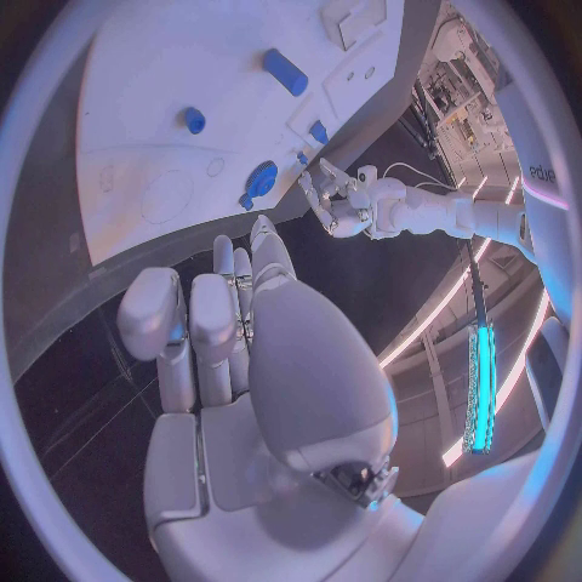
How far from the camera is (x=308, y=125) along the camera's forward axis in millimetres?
206

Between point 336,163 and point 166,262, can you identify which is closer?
point 166,262

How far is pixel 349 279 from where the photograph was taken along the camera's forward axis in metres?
0.929

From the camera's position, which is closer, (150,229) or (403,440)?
(150,229)

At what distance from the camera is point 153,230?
0.164 meters

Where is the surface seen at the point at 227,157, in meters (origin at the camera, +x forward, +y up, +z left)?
(0.167, 0.130, 0.070)

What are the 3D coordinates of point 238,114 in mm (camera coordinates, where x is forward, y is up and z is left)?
(126, 143, 47)

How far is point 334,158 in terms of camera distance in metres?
0.422

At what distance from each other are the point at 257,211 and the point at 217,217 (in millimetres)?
132

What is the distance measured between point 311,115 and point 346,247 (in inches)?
30.57

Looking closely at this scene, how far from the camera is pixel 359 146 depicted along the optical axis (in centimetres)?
46.6

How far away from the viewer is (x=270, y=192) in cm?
33.4

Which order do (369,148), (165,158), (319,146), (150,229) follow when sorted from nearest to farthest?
(165,158) < (150,229) < (319,146) < (369,148)

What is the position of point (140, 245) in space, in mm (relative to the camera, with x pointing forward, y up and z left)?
(161, 47, 189)

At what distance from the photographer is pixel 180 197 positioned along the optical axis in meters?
0.161

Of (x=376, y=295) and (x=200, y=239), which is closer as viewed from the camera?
(x=200, y=239)

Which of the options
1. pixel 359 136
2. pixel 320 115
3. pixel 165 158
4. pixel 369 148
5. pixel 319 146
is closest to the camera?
pixel 165 158

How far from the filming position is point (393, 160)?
1.738ft

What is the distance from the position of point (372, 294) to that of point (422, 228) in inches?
26.09

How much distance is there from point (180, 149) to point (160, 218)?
81 mm

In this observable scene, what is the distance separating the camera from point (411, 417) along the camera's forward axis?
1662 mm

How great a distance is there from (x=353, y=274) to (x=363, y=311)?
0.202 metres

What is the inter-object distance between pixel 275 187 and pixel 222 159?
184 millimetres
